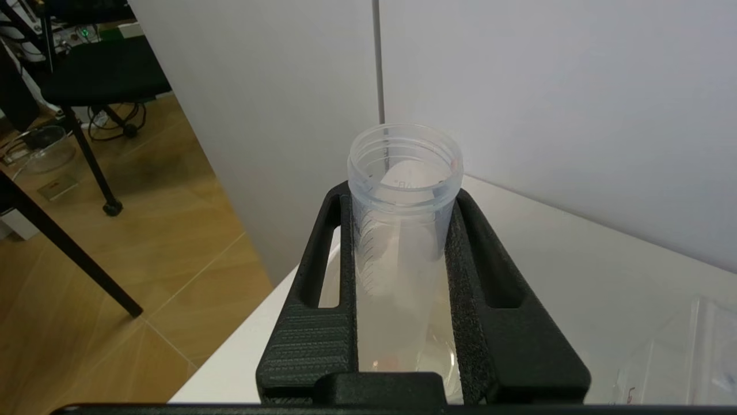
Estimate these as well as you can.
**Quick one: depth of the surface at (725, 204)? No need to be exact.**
Estimated at 227 millimeters.

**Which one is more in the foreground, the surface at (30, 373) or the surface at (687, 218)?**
The surface at (687, 218) is in front.

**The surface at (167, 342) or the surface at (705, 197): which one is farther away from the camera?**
The farther one is the surface at (167, 342).

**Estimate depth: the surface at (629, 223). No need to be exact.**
The surface at (629, 223) sits about 272 millimeters away.

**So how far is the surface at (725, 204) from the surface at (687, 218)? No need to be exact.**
I get 21 millimeters.

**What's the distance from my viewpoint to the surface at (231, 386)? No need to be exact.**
Approximately 226 millimeters.

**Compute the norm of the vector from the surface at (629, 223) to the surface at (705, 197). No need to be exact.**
Best guess: 49 millimeters.

